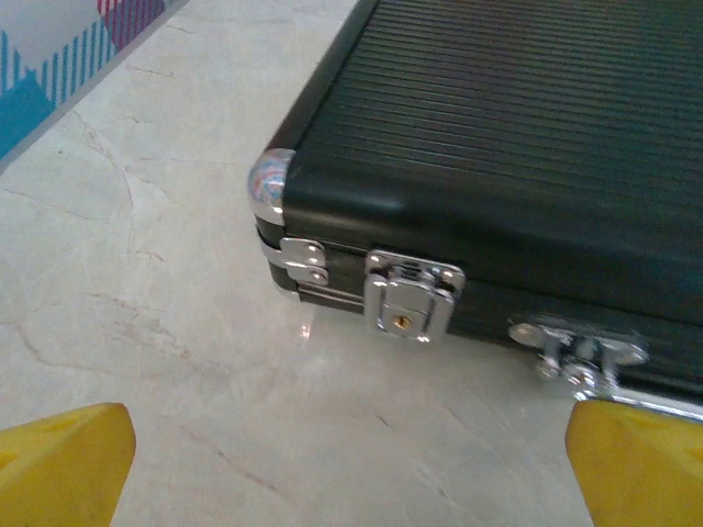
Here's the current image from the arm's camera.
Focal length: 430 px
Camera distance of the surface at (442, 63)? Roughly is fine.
I'd say 14 cm.
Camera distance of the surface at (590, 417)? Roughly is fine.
I'd say 9 cm.
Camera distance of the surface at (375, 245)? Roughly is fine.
I'd say 11 cm.
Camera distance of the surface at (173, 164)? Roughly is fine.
I'd say 23 cm.
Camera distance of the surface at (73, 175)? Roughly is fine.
I'd say 22 cm.
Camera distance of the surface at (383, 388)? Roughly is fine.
I'd say 15 cm.
